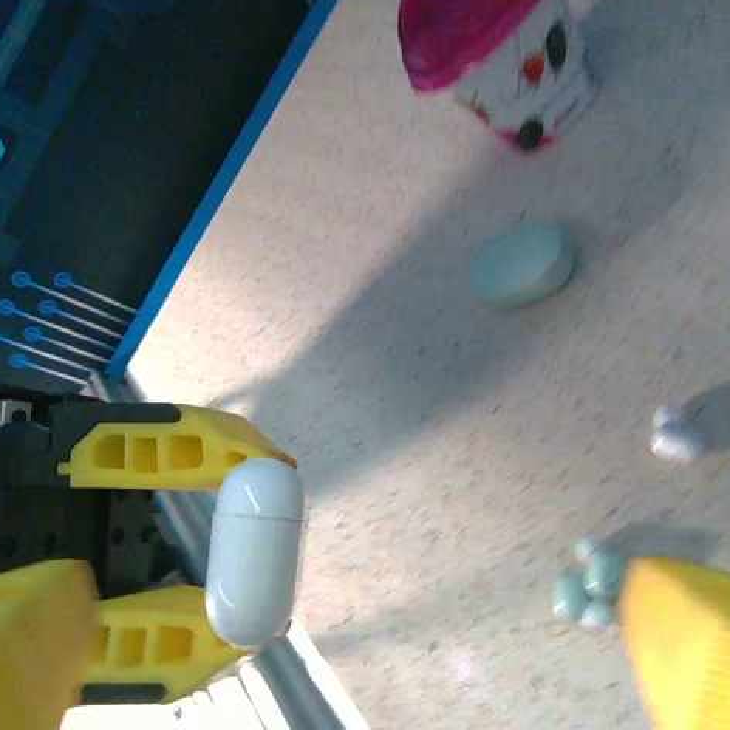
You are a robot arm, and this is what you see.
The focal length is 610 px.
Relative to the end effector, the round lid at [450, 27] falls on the right.
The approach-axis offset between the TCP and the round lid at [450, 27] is 30 centimetres.
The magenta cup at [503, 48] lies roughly 31 centimetres from the fingertips.
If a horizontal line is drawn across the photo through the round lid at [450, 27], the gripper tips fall below it.
